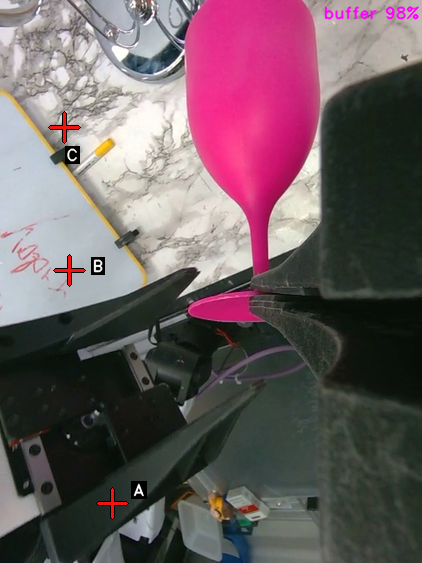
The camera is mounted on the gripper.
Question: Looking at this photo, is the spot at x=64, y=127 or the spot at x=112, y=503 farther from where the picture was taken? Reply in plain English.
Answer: The more distant is the spot at x=64, y=127.

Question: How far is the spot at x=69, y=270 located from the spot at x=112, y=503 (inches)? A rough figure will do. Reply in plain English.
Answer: Around 16 in.

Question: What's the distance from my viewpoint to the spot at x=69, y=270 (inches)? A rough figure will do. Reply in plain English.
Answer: 20 in, roughly.

